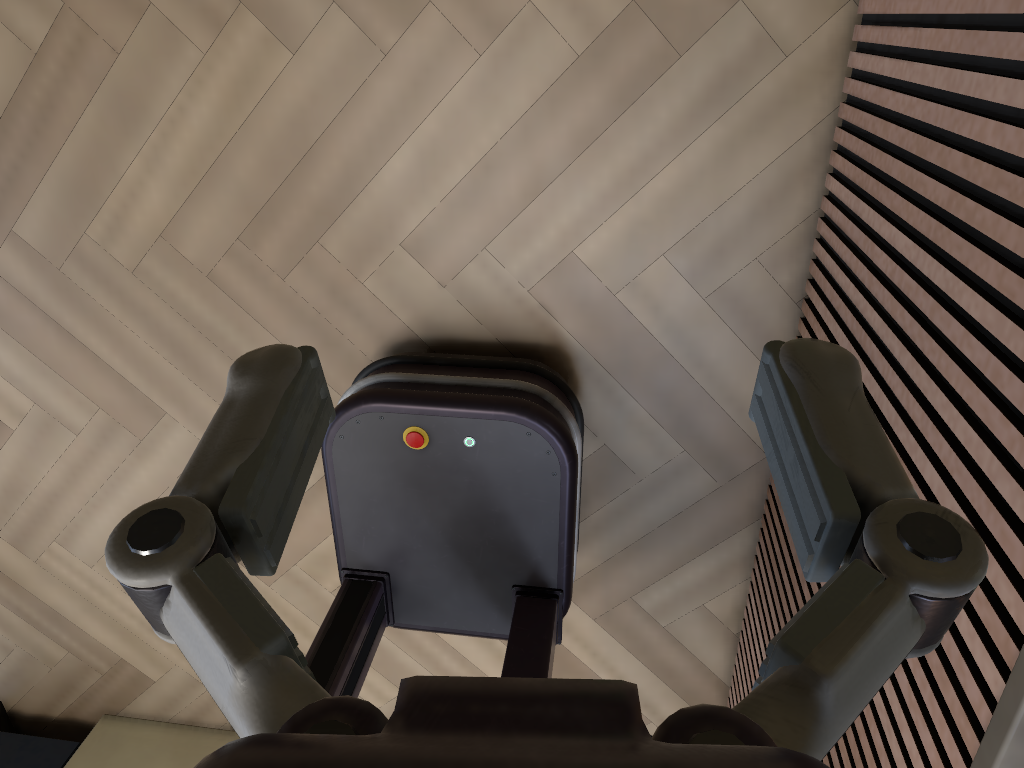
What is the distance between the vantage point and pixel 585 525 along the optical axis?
1.67 m

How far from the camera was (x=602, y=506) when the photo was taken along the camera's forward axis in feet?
5.39

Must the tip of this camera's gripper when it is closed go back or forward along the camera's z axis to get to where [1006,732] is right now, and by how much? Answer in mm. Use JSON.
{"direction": "forward", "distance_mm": 480}

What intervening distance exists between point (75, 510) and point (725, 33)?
1868 millimetres

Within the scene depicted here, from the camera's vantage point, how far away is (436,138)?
1330mm

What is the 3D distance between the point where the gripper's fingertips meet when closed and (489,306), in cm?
135.3

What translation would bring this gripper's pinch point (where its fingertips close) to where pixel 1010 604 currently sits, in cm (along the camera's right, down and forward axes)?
(42.1, 18.9, 50.0)

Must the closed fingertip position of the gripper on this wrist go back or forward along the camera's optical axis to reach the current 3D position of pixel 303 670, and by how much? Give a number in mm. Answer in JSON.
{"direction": "back", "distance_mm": 39}

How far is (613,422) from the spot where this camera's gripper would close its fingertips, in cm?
144.0

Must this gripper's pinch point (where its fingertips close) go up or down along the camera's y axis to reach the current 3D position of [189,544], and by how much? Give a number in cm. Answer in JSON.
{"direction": "down", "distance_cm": 2.1}

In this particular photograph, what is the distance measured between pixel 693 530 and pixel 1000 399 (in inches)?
39.86

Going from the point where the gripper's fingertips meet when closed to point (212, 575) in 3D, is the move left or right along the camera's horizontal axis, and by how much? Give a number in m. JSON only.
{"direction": "left", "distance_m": 0.039}

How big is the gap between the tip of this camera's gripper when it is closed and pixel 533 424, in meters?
1.14

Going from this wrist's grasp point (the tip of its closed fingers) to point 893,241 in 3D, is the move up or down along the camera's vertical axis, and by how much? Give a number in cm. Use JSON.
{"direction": "up", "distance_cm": 18.1}

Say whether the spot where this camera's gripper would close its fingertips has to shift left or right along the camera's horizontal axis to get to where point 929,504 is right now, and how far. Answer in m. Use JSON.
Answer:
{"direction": "right", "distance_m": 0.046}

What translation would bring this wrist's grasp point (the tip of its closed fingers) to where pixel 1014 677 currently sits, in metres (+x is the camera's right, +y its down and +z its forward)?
(0.406, 0.241, 0.473)

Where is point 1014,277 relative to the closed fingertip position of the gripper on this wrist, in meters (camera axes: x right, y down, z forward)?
(0.442, -0.093, 0.525)

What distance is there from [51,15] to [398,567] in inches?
47.81

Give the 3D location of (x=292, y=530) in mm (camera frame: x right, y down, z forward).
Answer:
(-546, 364, 1809)

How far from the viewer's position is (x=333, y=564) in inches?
72.49
